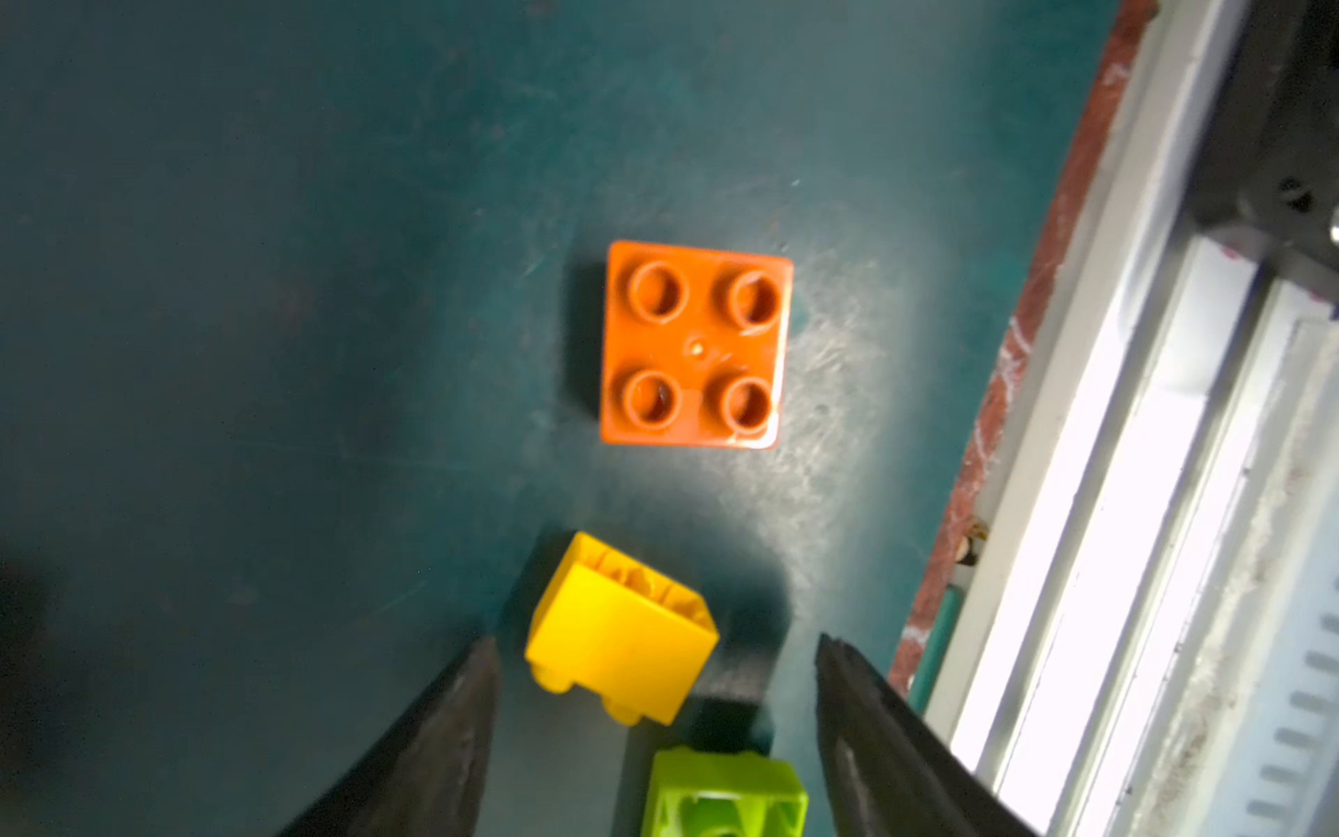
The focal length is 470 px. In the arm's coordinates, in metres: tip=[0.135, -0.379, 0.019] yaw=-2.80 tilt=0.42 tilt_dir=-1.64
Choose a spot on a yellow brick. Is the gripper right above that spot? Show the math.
Yellow brick: pixel (623, 623)
Spot straight below the gripper: (663, 670)
Error right in the picture ≈ -0.008 m
Error up in the picture ≈ 0.013 m
Picture right, in the arm's axes = (cos(yaw), sin(yaw)) = (cos(-2.80), sin(-2.80)) = (-0.942, -0.335)
Picture up, in the arm's axes = (-sin(yaw), cos(yaw)) = (0.335, -0.942)
Move = error right × picture right + error up × picture up = -0.008 × (-0.942, -0.335) + 0.013 × (0.335, -0.942) = (0.012, -0.010) m
Goal = tip + move = (0.135, -0.379) + (0.012, -0.010) = (0.147, -0.389) m
Distance to move = √(0.012² + (-0.010)²) = 0.016 m
Lined up (within 0.02 m)? 0.016 < 0.02, so yes
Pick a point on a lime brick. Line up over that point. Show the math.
Lime brick: pixel (724, 794)
Spot straight below the gripper: (663, 670)
Error right in the picture ≈ 0.012 m
Error up in the picture ≈ -0.025 m
Picture right, in the arm's axes = (cos(yaw), sin(yaw)) = (cos(-2.80), sin(-2.80)) = (-0.942, -0.335)
Picture up, in the arm's axes = (-sin(yaw), cos(yaw)) = (0.335, -0.942)
Move = error right × picture right + error up × picture up = 0.012 × (-0.942, -0.335) + (-0.025) × (0.335, -0.942) = (-0.020, 0.020) m
Goal = tip + move = (0.135, -0.379) + (-0.020, 0.020) = (0.115, -0.359) m
Distance to move = √((-0.020)² + 0.020²) = 0.028 m
Lined up to begin with (within 0.02 m)? 0.028 ≥ 0.02, so no
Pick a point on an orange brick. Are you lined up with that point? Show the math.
Orange brick: pixel (696, 344)
Spot straight below the gripper: (663, 670)
Error right in the picture ≈ 0.005 m
Error up in the picture ≈ 0.061 m
Picture right, in the arm's axes = (cos(yaw), sin(yaw)) = (cos(-2.80), sin(-2.80)) = (-0.942, -0.335)
Picture up, in the arm's axes = (-sin(yaw), cos(yaw)) = (0.335, -0.942)
Move = error right × picture right + error up × picture up = 0.005 × (-0.942, -0.335) + 0.061 × (0.335, -0.942) = (0.016, -0.059) m
Goal = tip + move = (0.135, -0.379) + (0.016, -0.059) = (0.151, -0.438) m
Distance to move = √(0.016² + (-0.059)²) = 0.061 m
Lined up (within 0.02 m)? 0.061 ≥ 0.02, so no
